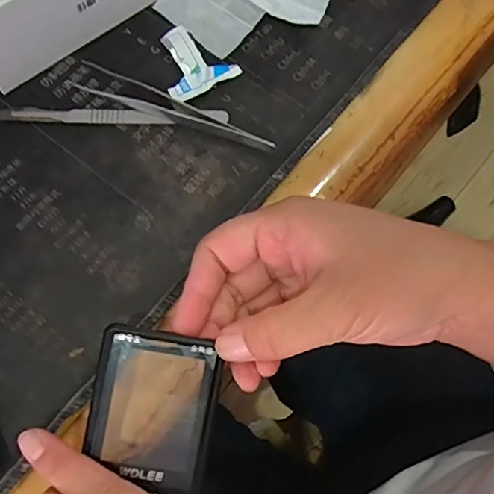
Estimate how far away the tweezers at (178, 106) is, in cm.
30.5
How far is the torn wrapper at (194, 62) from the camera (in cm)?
31.8
